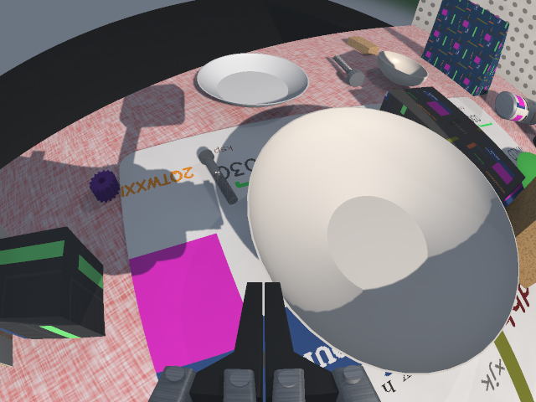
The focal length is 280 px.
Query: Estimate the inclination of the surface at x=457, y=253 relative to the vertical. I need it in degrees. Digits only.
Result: 59
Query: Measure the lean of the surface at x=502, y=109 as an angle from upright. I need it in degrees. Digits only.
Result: 1
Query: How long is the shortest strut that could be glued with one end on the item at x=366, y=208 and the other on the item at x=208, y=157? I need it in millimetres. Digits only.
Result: 33
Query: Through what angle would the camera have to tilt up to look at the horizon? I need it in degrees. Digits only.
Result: 53
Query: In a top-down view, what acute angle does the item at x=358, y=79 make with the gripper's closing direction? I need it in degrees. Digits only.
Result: 77
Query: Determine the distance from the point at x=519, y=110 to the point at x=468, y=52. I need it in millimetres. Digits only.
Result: 144
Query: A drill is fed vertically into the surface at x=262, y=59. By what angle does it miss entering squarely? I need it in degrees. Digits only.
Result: 42
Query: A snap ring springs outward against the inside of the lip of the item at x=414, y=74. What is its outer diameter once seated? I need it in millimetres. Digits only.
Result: 81
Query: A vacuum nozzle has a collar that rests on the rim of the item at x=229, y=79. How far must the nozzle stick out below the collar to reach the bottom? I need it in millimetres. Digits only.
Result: 17
